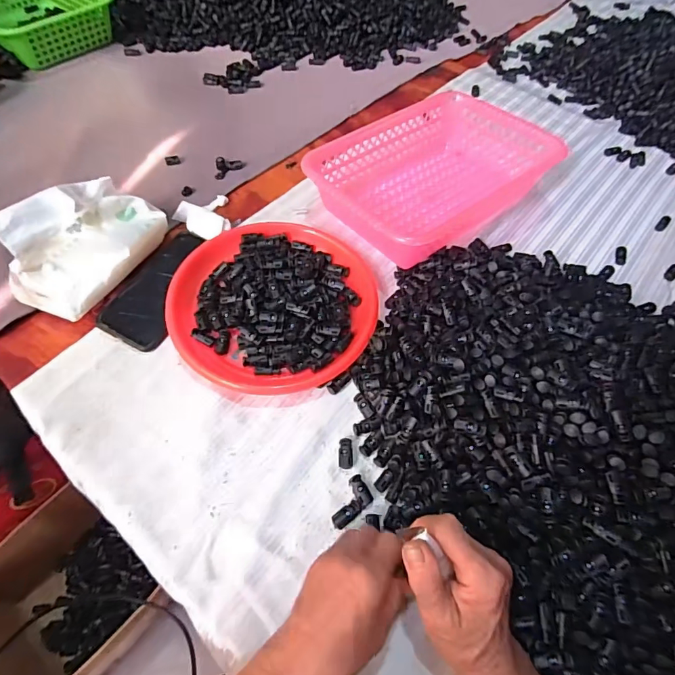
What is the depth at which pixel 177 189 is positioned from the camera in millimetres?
608

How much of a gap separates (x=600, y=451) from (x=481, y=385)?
0.355 ft

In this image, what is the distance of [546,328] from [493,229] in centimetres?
20.2

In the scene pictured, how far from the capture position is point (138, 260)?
52.3 cm

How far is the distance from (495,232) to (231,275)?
0.353m

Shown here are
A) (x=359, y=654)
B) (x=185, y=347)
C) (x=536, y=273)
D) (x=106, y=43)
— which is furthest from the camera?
(x=106, y=43)

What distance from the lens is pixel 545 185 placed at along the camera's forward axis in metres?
0.647

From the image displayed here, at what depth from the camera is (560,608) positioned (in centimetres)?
33.7

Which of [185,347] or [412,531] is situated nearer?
[412,531]

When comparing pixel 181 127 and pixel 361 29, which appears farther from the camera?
pixel 361 29

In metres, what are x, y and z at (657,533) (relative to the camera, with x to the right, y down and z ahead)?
(0.241, 0.147, 0.339)

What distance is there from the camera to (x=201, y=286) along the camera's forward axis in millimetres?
511

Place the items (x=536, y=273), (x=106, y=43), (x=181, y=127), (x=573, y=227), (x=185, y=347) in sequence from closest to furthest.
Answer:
1. (x=185, y=347)
2. (x=536, y=273)
3. (x=573, y=227)
4. (x=181, y=127)
5. (x=106, y=43)

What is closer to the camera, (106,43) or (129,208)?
(129,208)

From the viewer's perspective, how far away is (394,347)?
1.529ft

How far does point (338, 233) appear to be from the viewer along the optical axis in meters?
0.577

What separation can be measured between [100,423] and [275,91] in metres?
0.618

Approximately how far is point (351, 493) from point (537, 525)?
0.517 ft

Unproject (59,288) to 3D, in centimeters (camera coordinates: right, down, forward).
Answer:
(-29.3, -5.3, 46.9)

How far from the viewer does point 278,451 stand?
0.433 metres

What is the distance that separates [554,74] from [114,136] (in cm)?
79.3

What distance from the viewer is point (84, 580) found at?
31.04 inches

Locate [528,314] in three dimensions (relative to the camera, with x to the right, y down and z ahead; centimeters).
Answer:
(19.2, -2.4, 44.5)
